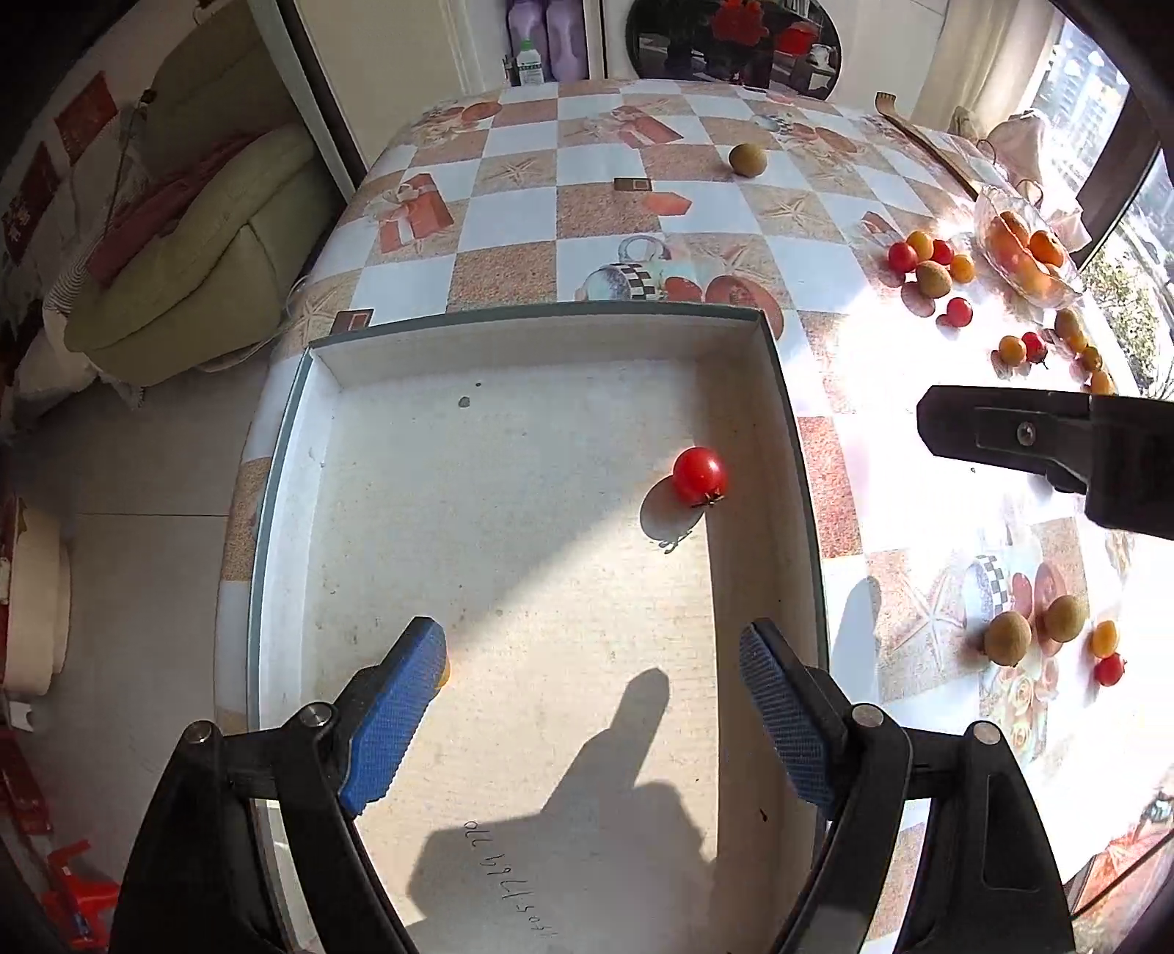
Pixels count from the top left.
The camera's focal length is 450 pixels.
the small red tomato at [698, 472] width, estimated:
21 mm.
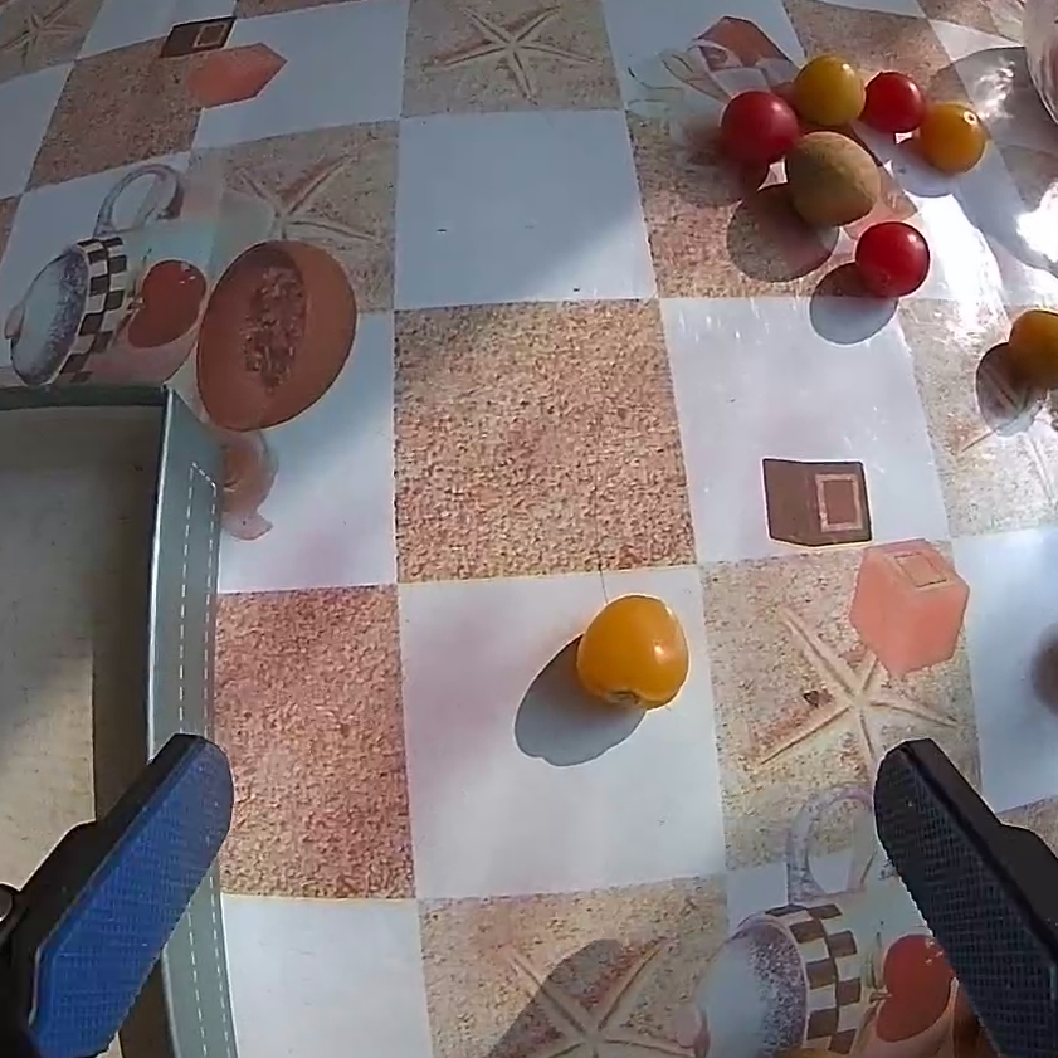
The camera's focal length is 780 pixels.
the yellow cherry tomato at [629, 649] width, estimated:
21 mm.
